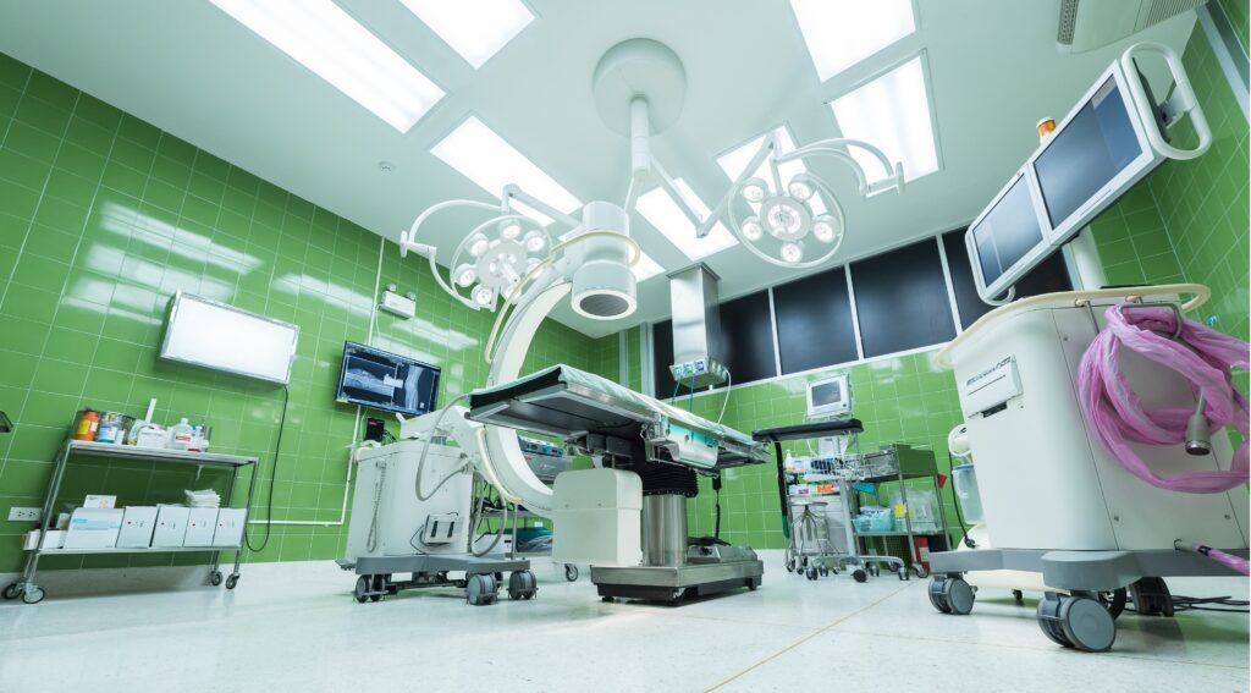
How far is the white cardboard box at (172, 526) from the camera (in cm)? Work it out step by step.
Opposite edges: (175, 505), (166, 548)
True size ~ 25.7 cm
Size in the image = sqrt((175 - 166)**2 + (548 - 505)**2) = 44 px
Focal length ~ 520 px
Distance from the camera = focal length * true size / size in the image = 520 * 25.7 / 44 = 303.7 cm
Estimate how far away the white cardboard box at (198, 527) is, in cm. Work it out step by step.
Opposite edges: (205, 507), (197, 547)
True size ~ 24.3 cm
Size in the image = sqrt((205 - 197)**2 + (547 - 507)**2) = 41 px
Distance from the camera = focal length * true size / size in the image = 520 * 24.3 / 41 = 308.2 cm
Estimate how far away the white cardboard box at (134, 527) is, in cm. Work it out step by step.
Opposite edges: (137, 506), (137, 548)
True size ~ 23.7 cm
Size in the image = 548 - 506 = 42 px
Distance from the camera = focal length * true size / size in the image = 520 * 23.7 / 42 = 293.4 cm
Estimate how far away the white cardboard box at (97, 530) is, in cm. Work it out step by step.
Opposite edges: (67, 528), (120, 528)
True size ~ 28.7 cm
Size in the image = 120 - 67 = 53 px
Distance from the camera = focal length * true size / size in the image = 520 * 28.7 / 53 = 281.6 cm
